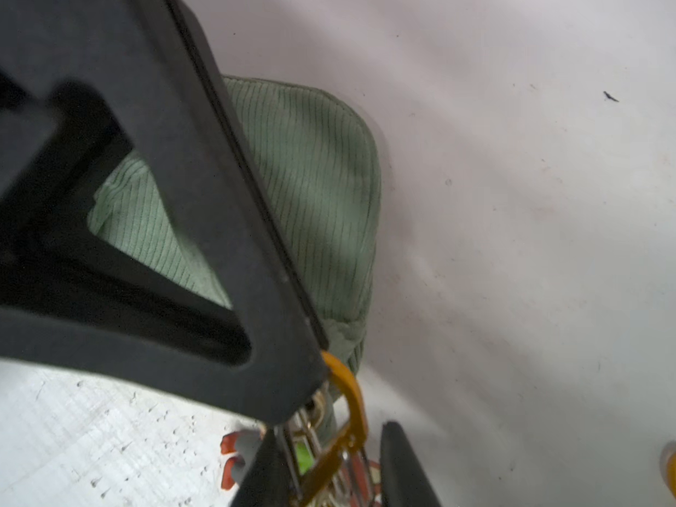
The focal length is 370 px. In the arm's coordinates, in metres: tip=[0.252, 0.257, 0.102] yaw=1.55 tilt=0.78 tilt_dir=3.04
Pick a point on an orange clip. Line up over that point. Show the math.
Orange clip: pixel (346, 389)
Spot straight below the gripper: (335, 442)
Error right in the image ≈ 0.001 m
Error up in the image ≈ 0.013 m
Image right, in the arm's axes = (cos(yaw), sin(yaw)) = (cos(1.55), sin(1.55)) = (0.021, 1.000)
Image up, in the arm's axes = (-sin(yaw), cos(yaw)) = (-1.000, 0.021)
Move = error right × image right + error up × image up = 0.001 × (0.021, 1.000) + 0.013 × (-1.000, 0.021) = (-0.013, 0.001) m
Target = tip + move = (0.252, 0.257) + (-0.013, 0.001) = (0.239, 0.258) m
Length of the move = √((-0.013)² + 0.001²) = 0.013 m
Lined up to begin with (within 0.02 m)? 0.013 < 0.02, so yes
